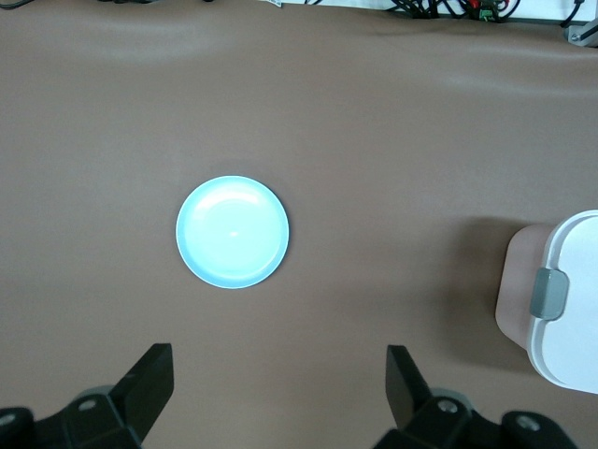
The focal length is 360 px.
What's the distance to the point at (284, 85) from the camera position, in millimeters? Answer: 604 millimeters
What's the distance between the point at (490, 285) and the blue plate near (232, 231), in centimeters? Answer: 45 centimeters
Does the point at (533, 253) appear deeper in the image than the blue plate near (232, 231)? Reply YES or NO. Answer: NO
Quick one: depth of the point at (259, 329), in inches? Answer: 24 inches
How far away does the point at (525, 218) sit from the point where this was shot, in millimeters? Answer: 613 millimeters
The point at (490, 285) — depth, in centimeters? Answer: 62 centimeters
